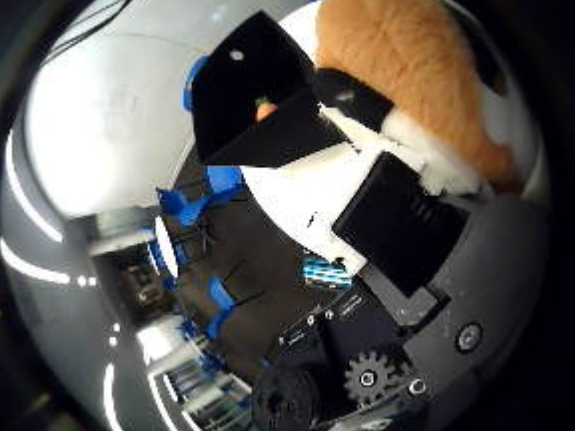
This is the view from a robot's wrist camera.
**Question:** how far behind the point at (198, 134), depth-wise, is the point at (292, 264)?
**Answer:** About 4.2ft.

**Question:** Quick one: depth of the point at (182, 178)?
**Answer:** About 8.9ft.

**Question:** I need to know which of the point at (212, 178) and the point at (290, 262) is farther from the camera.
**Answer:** The point at (290, 262).

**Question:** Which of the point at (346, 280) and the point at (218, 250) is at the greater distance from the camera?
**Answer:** The point at (218, 250).

